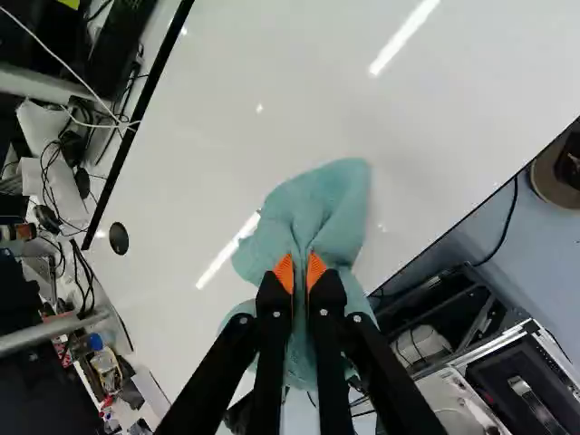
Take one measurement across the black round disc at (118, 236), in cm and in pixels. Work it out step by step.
True size ≈ 8.5 cm
Opposite edges: (118, 222), (118, 254)
Apparent size = 254 - 222 = 32 px
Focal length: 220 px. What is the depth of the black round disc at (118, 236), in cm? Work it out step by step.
Depth = focal length · true size / apparent size = 220 · 8.5 / 32 = 58.4 cm
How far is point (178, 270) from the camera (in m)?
0.477
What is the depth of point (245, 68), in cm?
36.2
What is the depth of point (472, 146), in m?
0.252
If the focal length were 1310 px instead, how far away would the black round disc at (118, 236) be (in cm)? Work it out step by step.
Depth = focal length · true size / apparent size = 1310 · 8.5 / 32 = 348.0 cm
